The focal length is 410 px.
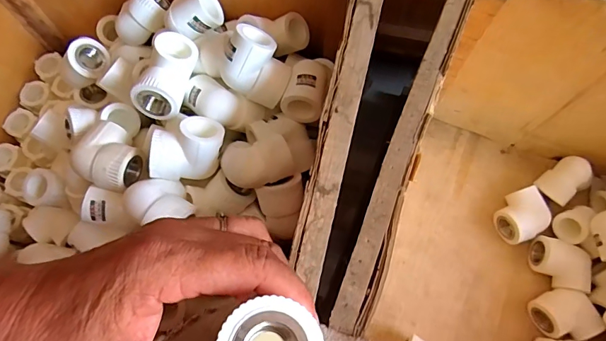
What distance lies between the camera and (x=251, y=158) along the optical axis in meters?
0.32

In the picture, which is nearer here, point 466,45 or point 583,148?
point 466,45

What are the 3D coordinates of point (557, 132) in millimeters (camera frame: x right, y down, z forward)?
(289, -43, 466)

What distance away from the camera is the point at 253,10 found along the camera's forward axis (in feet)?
1.33

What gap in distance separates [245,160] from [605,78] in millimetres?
333

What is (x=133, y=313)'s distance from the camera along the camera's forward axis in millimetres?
153

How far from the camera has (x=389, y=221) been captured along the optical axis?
25.1 centimetres

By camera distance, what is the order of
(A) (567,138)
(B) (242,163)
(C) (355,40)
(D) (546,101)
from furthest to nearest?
(A) (567,138)
(D) (546,101)
(B) (242,163)
(C) (355,40)

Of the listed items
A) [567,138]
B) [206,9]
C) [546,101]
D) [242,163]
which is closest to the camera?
[242,163]

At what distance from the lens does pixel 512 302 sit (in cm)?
46.3

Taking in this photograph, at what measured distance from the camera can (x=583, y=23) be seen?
327 mm

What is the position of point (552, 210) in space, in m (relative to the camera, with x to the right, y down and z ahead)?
(0.291, 0.047, 0.478)

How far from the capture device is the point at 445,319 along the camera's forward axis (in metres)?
0.46

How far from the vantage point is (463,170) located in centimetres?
51.6

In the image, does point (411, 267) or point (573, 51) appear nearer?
point (573, 51)

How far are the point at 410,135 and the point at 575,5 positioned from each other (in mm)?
180

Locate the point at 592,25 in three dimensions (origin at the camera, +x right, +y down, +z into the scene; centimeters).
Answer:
(23.0, -11.5, 32.6)

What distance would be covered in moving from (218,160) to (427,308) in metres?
0.29

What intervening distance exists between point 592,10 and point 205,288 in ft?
1.13

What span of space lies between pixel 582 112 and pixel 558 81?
56mm

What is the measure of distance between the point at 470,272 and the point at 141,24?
43.9 cm

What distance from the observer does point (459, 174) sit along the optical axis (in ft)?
1.69
